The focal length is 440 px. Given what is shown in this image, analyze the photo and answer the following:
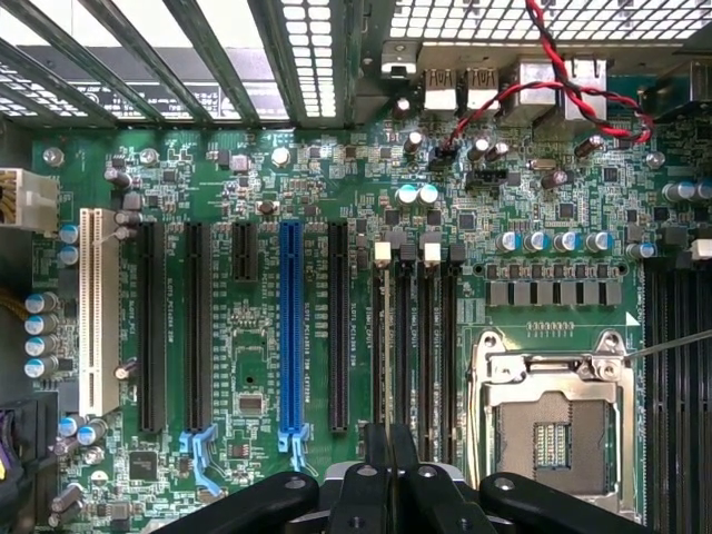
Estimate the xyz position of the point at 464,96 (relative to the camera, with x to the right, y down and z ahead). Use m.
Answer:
(0.046, -0.075, 0.185)

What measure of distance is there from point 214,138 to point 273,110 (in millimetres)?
30

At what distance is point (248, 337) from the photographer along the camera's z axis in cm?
19.5

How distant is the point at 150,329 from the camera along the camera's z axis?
0.191 meters

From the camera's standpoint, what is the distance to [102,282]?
180mm

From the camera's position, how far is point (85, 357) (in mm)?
179

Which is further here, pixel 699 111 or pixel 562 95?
pixel 699 111

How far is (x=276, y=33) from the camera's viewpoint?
0.393 feet

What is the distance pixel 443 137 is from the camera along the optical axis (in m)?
0.196

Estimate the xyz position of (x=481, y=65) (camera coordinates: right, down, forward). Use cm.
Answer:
(5.1, -8.4, 17.7)

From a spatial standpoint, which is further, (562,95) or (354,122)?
(354,122)

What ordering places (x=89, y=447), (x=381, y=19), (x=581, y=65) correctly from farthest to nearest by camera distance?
(x=89, y=447) > (x=581, y=65) > (x=381, y=19)

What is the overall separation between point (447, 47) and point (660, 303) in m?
0.147

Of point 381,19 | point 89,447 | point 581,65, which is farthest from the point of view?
point 89,447

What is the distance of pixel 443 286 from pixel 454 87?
0.277 ft

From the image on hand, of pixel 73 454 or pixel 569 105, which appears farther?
pixel 73 454

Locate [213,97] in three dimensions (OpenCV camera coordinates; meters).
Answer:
(-0.064, -0.079, 0.196)

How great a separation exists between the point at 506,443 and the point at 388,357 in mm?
66

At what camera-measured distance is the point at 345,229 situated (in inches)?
7.62

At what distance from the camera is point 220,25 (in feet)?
0.683

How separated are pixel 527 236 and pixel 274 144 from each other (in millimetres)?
121

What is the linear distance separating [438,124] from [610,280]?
0.105 m

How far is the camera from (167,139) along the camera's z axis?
19.4 centimetres
